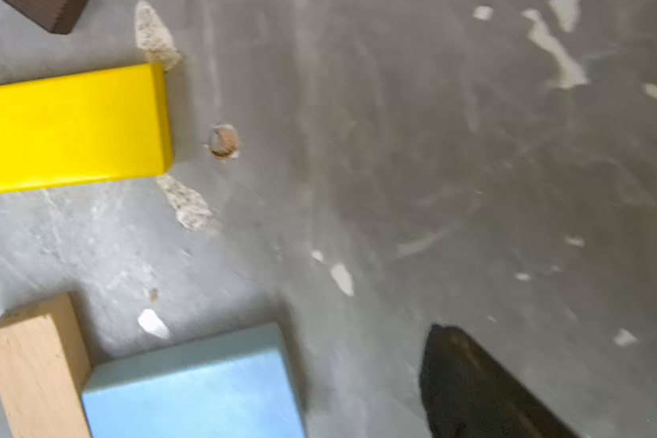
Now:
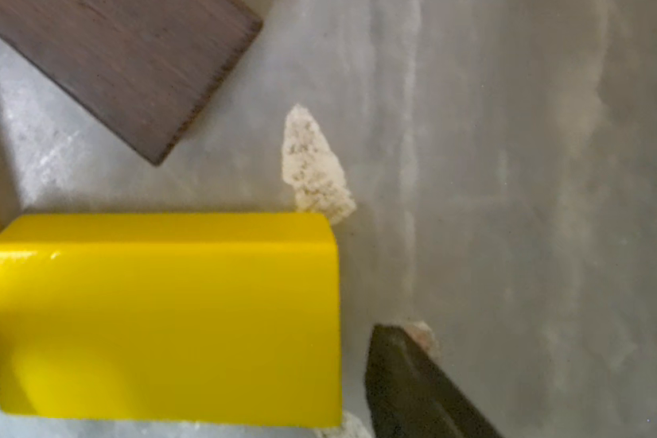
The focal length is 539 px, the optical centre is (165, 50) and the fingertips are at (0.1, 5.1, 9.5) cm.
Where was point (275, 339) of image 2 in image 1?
[123, 124]
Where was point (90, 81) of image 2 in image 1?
out of view
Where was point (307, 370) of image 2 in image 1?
[142, 140]
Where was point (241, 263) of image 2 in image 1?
[100, 81]
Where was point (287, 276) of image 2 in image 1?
[126, 87]
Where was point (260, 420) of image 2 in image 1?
[120, 174]
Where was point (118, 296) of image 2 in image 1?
[34, 110]
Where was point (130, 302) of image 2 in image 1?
[41, 113]
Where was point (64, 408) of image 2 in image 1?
[8, 184]
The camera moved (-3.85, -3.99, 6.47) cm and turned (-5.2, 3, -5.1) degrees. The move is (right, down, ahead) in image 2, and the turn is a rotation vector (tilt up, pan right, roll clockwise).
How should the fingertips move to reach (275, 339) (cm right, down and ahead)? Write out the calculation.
Same point in image 1: (123, 124)
Lens distortion: small
Corrected for the turn = (123, 124) rotated by (5.2, -3, 5.1) degrees = (91, 70)
Disparity in y = 70 - 339 = -269 px
Pixels from centre = 70 - 50 = 20 px
Depth = (focal length * move down - pixels from centre * move ahead) / disparity = (539 * (-3.99) - 20 * 6.47) / (-269) = (-2150.61 - 129.4) / (-269) = -2280.01 / (-269) = 8.5 cm
Right of the camera ≈ 1.7 cm
Down from the camera ≈ 4.2 cm
Offset = (right, down, depth) - fingertips = (1.7, 4.2, 8.5) - (0.1, 5.1, 9.5) = (1.6, -0.9, -1.0) cm
Would the fingertips close on that exact spot? maybe
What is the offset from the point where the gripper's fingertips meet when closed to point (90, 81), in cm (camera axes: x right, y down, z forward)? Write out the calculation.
Same point in image 1: out of view, so can't triangulate
Depth by eye ≈ 8.8 cm
Right of the camera = (x - centre x) * depth / focal length = (90 - 165) * 8.8 / 539 = -1.2 cm
Down from the camera = (y - centre y) * depth / focal length = (81 - 50) * 8.8 / 539 = 0.5 cm
Offset = (right, down, depth) - fingertips = (-1.2, 0.5, 8.8) - (0.1, 5.1, 9.5) = (-1.3, -4.6, -0.7) cm
Would the fingertips close on that exact spot? no
